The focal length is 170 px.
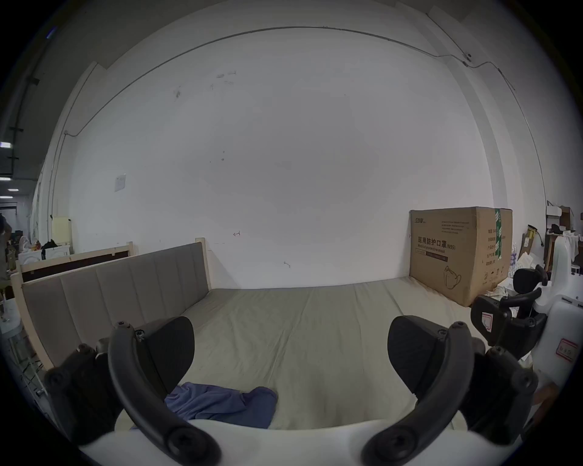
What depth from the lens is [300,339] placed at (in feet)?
1.90

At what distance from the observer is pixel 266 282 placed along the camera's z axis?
1.16 metres

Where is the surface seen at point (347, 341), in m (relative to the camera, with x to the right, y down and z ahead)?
(0.205, 0.396, 0.537)

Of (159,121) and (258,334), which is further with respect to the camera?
(159,121)

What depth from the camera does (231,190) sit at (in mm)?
1126

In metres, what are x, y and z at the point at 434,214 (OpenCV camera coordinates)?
(0.874, -0.118, 0.821)

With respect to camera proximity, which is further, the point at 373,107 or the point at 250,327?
the point at 373,107

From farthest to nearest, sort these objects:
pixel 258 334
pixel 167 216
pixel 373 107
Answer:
pixel 167 216 → pixel 373 107 → pixel 258 334

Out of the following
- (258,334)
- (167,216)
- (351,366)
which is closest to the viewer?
(351,366)

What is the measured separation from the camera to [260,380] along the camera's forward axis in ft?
1.24

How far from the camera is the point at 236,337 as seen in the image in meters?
0.59

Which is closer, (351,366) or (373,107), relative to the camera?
(351,366)

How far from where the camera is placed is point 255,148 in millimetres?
1093

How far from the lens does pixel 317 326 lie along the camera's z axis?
0.66 meters

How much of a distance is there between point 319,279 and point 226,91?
1680 millimetres

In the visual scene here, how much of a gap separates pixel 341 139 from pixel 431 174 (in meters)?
0.78

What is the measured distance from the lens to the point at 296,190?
1.10m

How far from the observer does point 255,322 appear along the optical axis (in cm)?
71.1

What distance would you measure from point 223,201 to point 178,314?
2.580 ft

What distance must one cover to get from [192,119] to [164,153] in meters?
0.38

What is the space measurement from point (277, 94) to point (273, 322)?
150.9cm

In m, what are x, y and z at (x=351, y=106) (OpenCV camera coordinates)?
(0.449, -0.957, 1.022)

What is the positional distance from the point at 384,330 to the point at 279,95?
1.59 m
